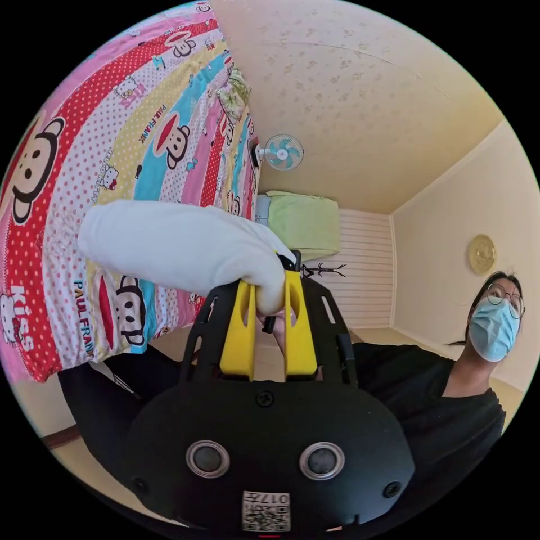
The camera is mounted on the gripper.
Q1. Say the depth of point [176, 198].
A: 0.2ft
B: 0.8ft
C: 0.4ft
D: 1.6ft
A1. D: 1.6ft

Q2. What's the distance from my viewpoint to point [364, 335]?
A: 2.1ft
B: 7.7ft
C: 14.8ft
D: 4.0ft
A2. B: 7.7ft

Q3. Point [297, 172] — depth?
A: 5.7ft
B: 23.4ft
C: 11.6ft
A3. A: 5.7ft

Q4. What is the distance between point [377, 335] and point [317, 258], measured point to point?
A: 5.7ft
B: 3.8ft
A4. A: 5.7ft

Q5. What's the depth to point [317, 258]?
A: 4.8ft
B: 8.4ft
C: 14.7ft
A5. B: 8.4ft

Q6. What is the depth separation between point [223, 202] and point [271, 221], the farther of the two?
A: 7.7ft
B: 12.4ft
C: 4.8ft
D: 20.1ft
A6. C: 4.8ft

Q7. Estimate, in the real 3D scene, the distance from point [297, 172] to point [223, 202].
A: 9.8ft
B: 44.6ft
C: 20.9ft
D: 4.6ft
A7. D: 4.6ft

